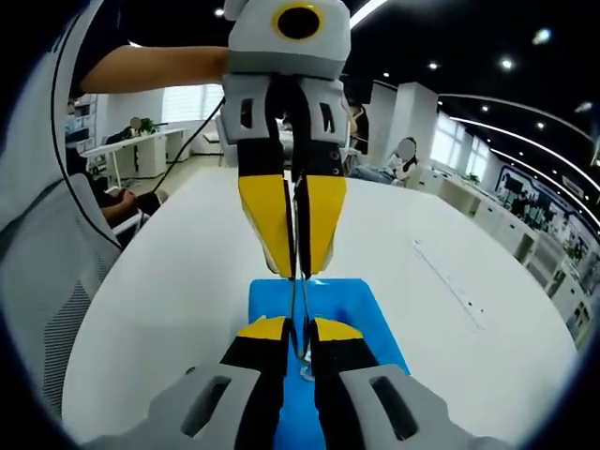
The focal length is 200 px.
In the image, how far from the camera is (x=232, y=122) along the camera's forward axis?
9.2 cm

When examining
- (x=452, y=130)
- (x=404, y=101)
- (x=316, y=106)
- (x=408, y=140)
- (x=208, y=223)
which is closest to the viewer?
(x=316, y=106)

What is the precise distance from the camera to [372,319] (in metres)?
0.172

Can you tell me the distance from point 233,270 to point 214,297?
0.180ft

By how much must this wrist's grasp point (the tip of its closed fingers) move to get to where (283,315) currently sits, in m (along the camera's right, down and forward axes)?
(-0.024, 0.034, 0.080)

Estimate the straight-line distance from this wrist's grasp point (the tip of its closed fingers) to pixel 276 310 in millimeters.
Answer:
84

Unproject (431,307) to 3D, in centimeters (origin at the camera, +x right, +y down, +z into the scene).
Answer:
(20.0, 12.0, 23.9)

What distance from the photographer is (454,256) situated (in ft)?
1.255

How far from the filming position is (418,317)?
22.4 cm

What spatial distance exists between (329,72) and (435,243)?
0.481 meters

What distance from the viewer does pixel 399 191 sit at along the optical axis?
809 mm

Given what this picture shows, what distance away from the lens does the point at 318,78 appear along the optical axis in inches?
4.31

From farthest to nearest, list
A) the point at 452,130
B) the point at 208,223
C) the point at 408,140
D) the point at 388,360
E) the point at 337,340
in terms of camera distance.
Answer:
1. the point at 452,130
2. the point at 408,140
3. the point at 208,223
4. the point at 388,360
5. the point at 337,340

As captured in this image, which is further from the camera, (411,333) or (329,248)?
(411,333)

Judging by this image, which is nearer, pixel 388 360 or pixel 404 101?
pixel 388 360

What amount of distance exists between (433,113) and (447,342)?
4.755m

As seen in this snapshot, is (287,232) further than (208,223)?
No

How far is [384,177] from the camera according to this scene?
2.064 metres

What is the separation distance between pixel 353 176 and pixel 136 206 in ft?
6.808

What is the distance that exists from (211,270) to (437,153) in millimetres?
5584

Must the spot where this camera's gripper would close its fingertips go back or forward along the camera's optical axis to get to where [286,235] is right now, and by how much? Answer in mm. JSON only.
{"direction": "back", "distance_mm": 38}

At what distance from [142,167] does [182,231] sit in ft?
11.304

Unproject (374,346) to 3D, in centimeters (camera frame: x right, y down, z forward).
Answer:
(7.0, 11.3, 15.8)

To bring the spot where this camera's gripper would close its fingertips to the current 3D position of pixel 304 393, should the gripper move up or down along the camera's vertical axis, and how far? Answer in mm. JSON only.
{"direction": "down", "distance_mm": 84}

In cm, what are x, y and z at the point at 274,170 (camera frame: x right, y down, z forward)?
(-1.3, -2.8, 9.0)

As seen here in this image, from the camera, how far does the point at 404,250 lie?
376mm

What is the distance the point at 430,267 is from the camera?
13.08 inches
